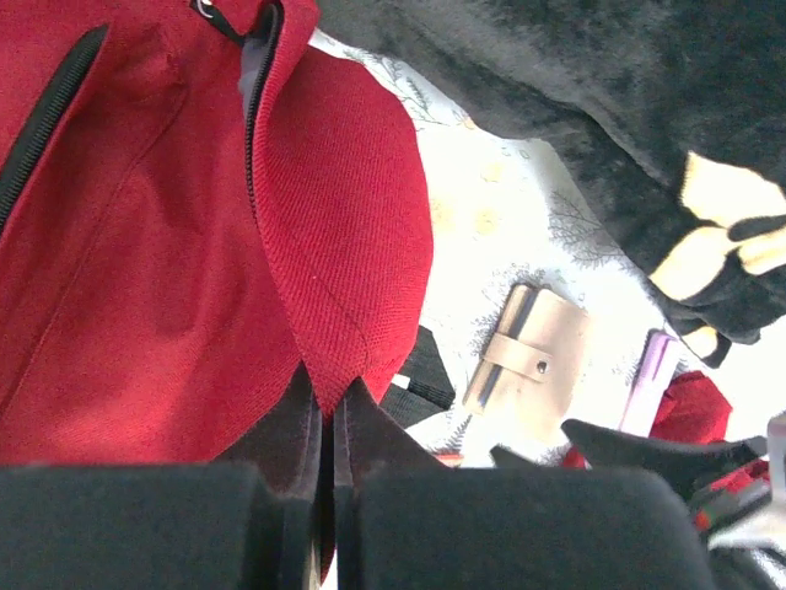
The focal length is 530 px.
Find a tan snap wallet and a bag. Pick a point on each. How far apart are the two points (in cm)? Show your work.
Tan snap wallet: at (520, 390), depth ≈ 38.8 cm
Bag: at (122, 234), depth ≈ 24.1 cm
Difference in the image plane ≈ 25.2 cm
Depth difference = 38.8 - 24.1 = 14.7 cm
Distance = sqrt(difference in the image plane^2 + depth difference^2) = sqrt(25.2^2 + 14.7^2) = 29.2 cm
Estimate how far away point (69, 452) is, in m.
0.225
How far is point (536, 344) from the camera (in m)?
0.387
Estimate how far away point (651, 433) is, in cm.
44.2
